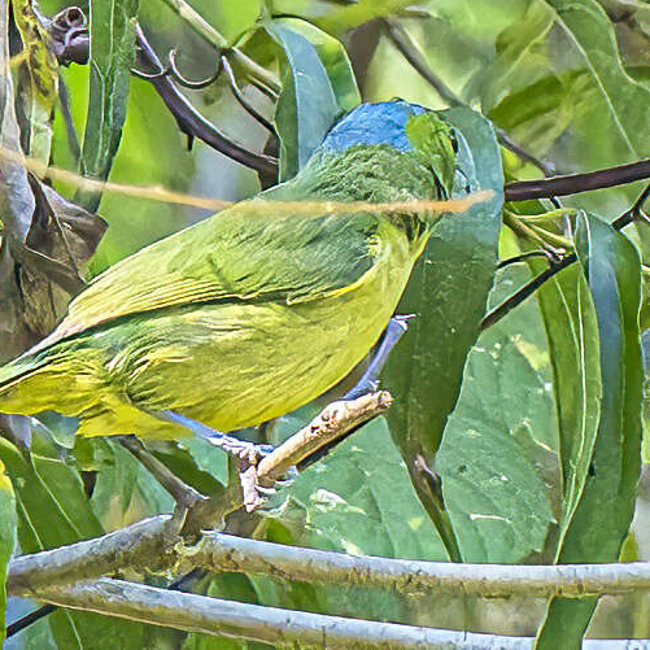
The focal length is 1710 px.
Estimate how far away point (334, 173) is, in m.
0.30
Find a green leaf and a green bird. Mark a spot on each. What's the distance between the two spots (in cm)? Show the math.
Green leaf: at (445, 314), depth ≈ 30.3 cm
Green bird: at (241, 299), depth ≈ 28.3 cm
Difference in the image plane ≈ 3.6 cm
Depth difference = 30.3 - 28.3 = 2.0 cm
Distance = √(difference in the image plane² + depth difference²) = √(3.6² + 2.0²) = 4.1 cm
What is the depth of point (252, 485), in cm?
26.2
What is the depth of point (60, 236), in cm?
30.1
